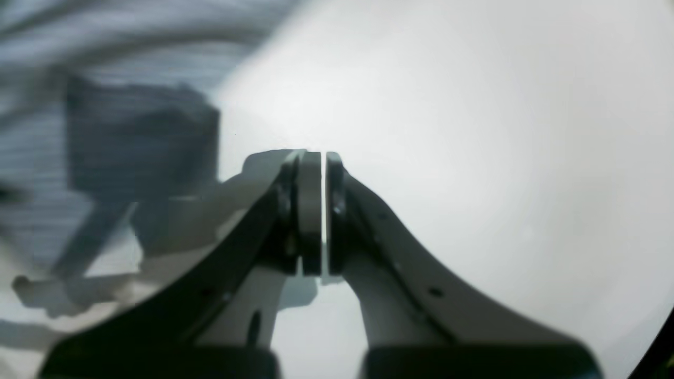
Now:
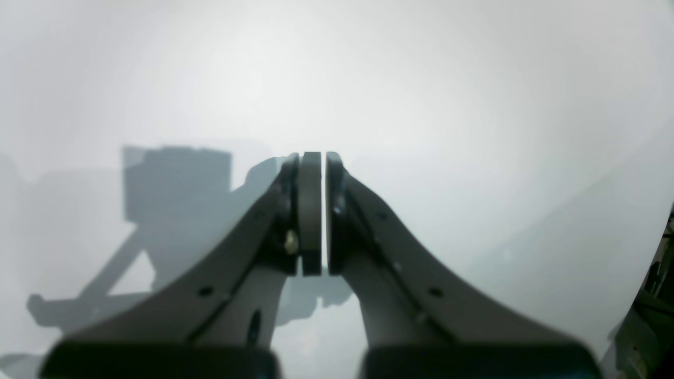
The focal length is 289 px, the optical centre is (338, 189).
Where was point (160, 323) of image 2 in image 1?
on the gripper
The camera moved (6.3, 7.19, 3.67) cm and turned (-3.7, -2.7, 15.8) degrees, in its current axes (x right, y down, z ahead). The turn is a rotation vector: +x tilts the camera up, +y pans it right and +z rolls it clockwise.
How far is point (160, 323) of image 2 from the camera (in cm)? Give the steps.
In image 1: it moves with the camera, so can't triangulate
Depth by eye ~ 4.7 cm
